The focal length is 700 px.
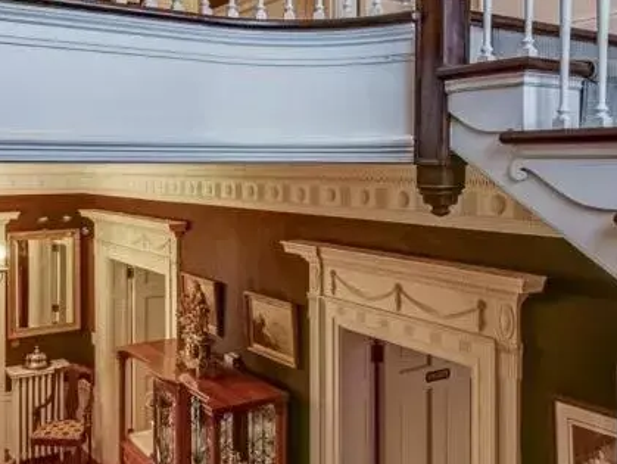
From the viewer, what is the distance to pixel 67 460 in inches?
242

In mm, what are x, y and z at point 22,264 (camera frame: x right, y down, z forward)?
(-2561, 287, 6053)

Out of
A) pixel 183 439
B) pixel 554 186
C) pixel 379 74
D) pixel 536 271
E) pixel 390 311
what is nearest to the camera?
pixel 554 186

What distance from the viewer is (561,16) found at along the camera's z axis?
1.56 m

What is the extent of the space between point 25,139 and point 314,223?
228cm

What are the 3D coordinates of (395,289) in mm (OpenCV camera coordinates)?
(374, 250, 3156)

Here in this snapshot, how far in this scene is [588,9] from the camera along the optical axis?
2.94 meters

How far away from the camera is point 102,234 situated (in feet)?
20.0

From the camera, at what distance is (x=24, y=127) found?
1463 mm

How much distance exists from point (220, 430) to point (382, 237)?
4.53 ft

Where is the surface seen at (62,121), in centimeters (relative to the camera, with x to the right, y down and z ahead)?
(-55, -25, 151)

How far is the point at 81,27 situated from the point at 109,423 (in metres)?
5.28

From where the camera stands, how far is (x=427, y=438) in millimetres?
3873

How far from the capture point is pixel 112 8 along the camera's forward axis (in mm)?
1546

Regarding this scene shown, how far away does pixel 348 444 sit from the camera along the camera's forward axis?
3.61 m

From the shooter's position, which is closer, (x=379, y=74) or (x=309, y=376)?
(x=379, y=74)

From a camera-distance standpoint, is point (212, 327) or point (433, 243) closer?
point (433, 243)

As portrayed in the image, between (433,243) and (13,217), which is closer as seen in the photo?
(433,243)

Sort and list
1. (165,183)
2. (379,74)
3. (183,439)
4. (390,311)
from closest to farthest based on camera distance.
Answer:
1. (379,74)
2. (390,311)
3. (183,439)
4. (165,183)

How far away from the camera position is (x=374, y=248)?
129 inches

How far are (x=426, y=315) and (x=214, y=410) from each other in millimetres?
1339

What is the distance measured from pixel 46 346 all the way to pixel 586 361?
5.08 meters

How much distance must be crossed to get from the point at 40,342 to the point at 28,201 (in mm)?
1309
